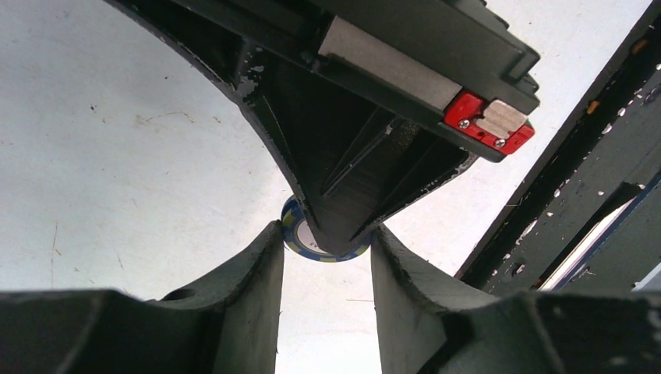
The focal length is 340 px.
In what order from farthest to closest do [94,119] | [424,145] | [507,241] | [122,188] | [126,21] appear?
[507,241], [122,188], [94,119], [126,21], [424,145]

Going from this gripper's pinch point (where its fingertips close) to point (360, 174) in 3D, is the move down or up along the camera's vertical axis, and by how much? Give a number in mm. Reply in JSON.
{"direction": "up", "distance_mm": 22}

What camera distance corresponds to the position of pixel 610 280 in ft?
0.918

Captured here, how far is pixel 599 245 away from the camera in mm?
267

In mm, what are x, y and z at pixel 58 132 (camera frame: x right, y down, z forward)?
(-187, -38, 227)

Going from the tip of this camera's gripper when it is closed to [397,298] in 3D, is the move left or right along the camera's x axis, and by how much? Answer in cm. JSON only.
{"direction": "right", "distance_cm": 1.8}

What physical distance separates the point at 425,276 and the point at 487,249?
0.218 metres

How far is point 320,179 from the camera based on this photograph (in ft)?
0.374

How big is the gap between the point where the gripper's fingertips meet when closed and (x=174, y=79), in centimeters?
14.7

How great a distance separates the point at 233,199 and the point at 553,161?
0.238 metres

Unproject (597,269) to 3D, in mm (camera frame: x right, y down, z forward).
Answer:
(221, 67, 276)

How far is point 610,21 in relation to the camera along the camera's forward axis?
0.675 feet

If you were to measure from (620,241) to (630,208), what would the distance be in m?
0.029

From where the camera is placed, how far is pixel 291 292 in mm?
287

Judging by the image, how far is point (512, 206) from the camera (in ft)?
0.846

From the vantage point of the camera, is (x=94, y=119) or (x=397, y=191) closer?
(x=397, y=191)

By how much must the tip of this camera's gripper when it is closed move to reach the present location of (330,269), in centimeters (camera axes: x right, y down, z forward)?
(0.0, 5.0, 12.9)

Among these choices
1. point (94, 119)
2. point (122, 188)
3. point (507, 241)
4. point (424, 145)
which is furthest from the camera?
point (507, 241)

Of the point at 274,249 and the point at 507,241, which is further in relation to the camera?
the point at 507,241

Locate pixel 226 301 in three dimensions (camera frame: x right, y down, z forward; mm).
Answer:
(-21, 22, 65)

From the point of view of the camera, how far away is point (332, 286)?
0.285 metres

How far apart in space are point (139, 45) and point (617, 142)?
32.8 cm

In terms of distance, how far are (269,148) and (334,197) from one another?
0.098 feet

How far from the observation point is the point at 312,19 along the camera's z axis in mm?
66

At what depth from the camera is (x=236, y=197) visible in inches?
9.81

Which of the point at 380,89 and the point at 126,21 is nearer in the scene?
the point at 380,89

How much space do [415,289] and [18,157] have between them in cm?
29.0
